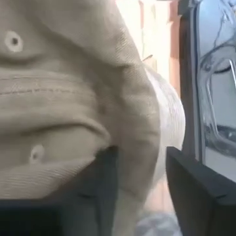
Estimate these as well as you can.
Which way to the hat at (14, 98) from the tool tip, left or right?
Left
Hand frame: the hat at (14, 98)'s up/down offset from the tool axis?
3.0 centimetres up
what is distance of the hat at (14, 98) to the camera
9.7 centimetres
